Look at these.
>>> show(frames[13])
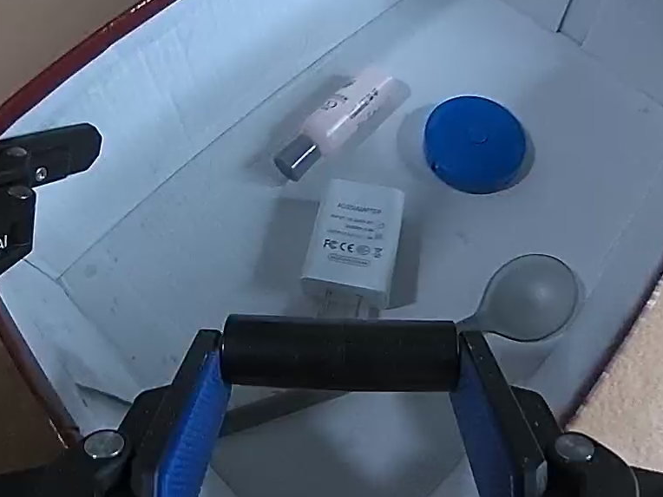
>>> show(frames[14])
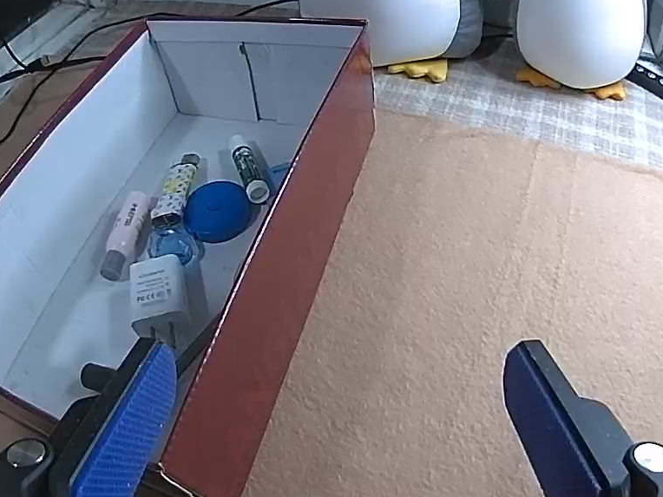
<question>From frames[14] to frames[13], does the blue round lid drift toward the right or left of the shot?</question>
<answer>right</answer>
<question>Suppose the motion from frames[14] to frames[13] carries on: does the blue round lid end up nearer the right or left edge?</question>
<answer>right</answer>
